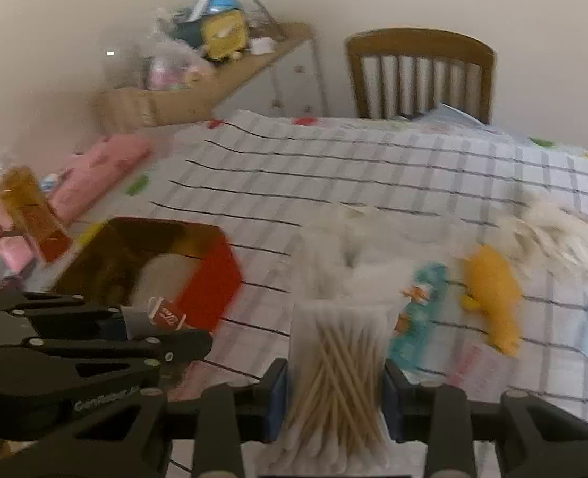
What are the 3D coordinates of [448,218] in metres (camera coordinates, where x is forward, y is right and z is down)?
(0.410, 0.168, -0.025)

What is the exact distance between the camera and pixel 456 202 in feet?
1.398

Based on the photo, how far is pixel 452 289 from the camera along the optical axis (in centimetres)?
33.5

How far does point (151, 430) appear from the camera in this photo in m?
0.071

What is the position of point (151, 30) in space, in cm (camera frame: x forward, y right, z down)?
(76.2, -32.9, -47.2)

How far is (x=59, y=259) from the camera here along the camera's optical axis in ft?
1.728

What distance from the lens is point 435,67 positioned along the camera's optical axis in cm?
104.0

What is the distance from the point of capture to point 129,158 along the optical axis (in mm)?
677

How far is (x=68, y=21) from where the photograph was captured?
74.2 cm

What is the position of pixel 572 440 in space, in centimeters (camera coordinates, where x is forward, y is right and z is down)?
(5.8, 5.6, 4.0)

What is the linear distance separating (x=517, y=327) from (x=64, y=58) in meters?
1.025

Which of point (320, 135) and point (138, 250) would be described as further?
point (320, 135)

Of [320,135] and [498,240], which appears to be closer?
[498,240]

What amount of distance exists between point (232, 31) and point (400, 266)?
0.957 m

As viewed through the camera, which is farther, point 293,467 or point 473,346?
point 473,346

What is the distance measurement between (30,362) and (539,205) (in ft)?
1.295

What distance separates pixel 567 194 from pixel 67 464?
515 millimetres

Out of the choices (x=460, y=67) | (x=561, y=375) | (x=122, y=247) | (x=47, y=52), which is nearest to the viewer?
(x=561, y=375)

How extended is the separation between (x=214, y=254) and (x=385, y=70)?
1.024m

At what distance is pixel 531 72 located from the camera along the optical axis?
0.962 meters

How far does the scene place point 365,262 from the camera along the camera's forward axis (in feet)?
1.163

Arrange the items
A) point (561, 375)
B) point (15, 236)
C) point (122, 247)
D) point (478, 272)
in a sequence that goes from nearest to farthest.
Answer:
point (561, 375) < point (478, 272) < point (122, 247) < point (15, 236)

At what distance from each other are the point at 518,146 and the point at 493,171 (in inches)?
3.43
